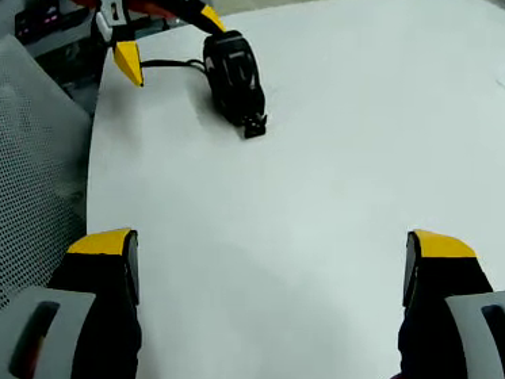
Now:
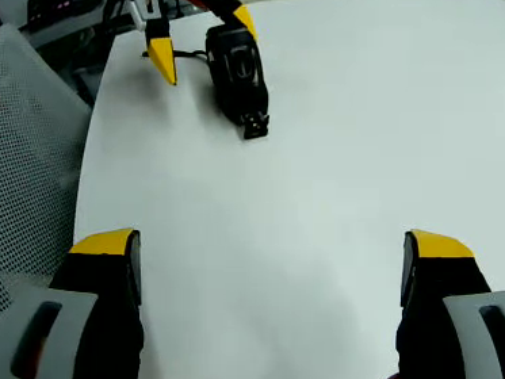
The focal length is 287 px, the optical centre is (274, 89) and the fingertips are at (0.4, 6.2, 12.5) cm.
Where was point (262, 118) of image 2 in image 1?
[260, 118]
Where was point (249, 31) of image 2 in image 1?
[244, 38]
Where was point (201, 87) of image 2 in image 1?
[198, 92]
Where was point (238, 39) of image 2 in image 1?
[235, 46]
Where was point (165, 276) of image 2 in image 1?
[164, 278]
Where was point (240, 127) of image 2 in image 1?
[239, 128]
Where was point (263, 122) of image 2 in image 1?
[261, 122]
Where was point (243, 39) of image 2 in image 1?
[239, 46]
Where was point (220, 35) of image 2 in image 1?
[217, 43]
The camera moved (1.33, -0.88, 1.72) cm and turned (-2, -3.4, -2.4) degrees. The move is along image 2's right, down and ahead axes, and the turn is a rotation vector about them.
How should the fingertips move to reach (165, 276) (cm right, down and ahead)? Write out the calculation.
In image 1: (164, 278)
Lens distortion: too large to triangulate
Depth by eye ≈ 16.4 cm
Right of the camera ≈ -7.8 cm
Down from the camera ≈ 13.5 cm
From the fingertips = (right, down, depth) - fingertips = (-7.8, 13.5, 16.4) - (0.4, 6.2, 12.5) = (-8.2, 7.3, 3.9) cm
Would the fingertips close on that exact spot? no
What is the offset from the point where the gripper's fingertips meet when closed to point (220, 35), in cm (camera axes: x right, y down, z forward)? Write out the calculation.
In image 1: (217, 43)
Lens distortion: small
With the camera's turn undone = (217, 43) rotated by (2, 3.4, 2.4) degrees = (236, 31)
Parallax in x = 236 - 220 = 16 px
Pixels from centre = 236 - 274 = -38 px
Depth = (focal length * move right - pixels from centre * move ahead) / parallax = (287 * 1.33 - (-38) * 1.72) / 16 = (381.71 - (-65.36)) / 16 = 447.07 / 16 = 27.9 cm
Right of the camera ≈ -5.4 cm
Down from the camera ≈ -5.3 cm
From the fingertips = (right, down, depth) - fingertips = (-5.4, -5.3, 27.9) - (0.4, 6.2, 12.5) = (-5.8, -11.5, 15.4) cm
Would the fingertips close on that exact spot? no
